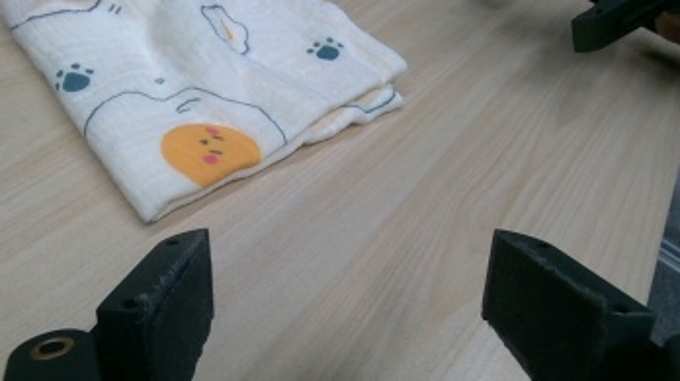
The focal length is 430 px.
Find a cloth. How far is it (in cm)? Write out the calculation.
Location: (202, 83)
Opposite edges: (67, 109), (389, 109)
Apparent span = 389 - 67 = 322 px
Physical span ≈ 14.3 cm
Distance from the camera = focal length × physical span / apparent span = 430 × 14.3 / 322 = 19.1 cm
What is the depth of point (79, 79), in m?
0.171
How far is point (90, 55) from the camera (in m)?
0.179
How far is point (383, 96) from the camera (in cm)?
21.2
